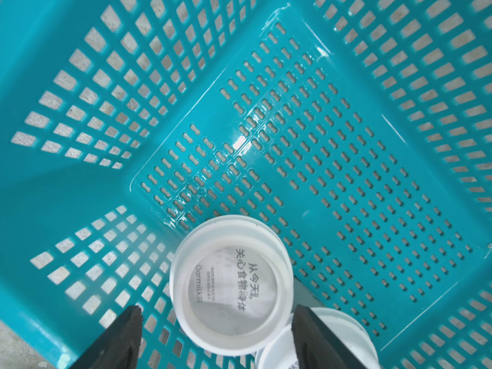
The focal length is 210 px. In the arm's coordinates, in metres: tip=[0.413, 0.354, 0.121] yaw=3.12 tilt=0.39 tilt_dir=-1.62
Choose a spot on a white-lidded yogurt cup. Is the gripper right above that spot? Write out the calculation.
White-lidded yogurt cup: at (232, 285)
Going straight down, the gripper lands at: (218, 288)
Error right in the picture ≈ 0.007 m
Error up in the picture ≈ 0.002 m
Picture right, in the arm's axes = (cos(yaw), sin(yaw)) = (cos(3.12), sin(3.12)) = (-1.000, 0.022)
Picture up, in the arm's axes = (-sin(yaw), cos(yaw)) = (-0.022, -1.000)
Move = error right × picture right + error up × picture up = 0.007 × (-1.000, 0.022) + 0.002 × (-0.022, -1.000) = (-0.007, -0.002) m
Target = tip + move = (0.413, 0.354) + (-0.007, -0.002) = (0.406, 0.352) m
Length of the move = √((-0.007)² + (-0.002)²) = 0.007 m
Lined up (within 0.02 m)? 0.007 < 0.02, so yes
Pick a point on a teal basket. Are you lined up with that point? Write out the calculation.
Teal basket: at (5, 190)
Going straight down, the gripper lands at: (218, 288)
Error right in the picture ≈ -0.101 m
Error up in the picture ≈ 0.052 m
Picture right, in the arm's axes = (cos(yaw), sin(yaw)) = (cos(3.12), sin(3.12)) = (-1.000, 0.022)
Picture up, in the arm's axes = (-sin(yaw), cos(yaw)) = (-0.022, -1.000)
Move = error right × picture right + error up × picture up = -0.101 × (-1.000, 0.022) + 0.052 × (-0.022, -1.000) = (0.100, -0.054) m
Target = tip + move = (0.413, 0.354) + (0.100, -0.054) = (0.513, 0.300) m
Length of the move = √(0.100² + (-0.054)²) = 0.114 m
Lined up (within 0.02 m)? 0.114 ≥ 0.02, so no
